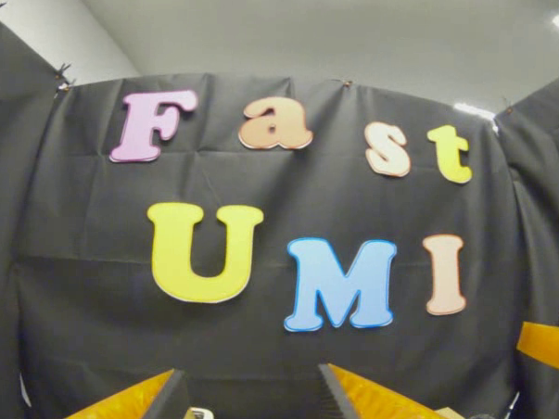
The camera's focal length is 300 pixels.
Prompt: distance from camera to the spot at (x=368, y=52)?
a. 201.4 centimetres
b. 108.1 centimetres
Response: a. 201.4 centimetres

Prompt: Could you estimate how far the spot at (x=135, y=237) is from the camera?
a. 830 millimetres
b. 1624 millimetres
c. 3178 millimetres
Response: a. 830 millimetres

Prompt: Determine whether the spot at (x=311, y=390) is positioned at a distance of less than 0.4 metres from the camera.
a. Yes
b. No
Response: b. No

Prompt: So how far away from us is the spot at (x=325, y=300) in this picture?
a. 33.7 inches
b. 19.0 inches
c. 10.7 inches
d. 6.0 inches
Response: a. 33.7 inches

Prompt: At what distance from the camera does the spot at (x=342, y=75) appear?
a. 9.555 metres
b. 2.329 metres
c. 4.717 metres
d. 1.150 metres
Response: b. 2.329 metres

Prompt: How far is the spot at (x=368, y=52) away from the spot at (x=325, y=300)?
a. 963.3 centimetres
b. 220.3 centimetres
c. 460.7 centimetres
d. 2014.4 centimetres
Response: b. 220.3 centimetres

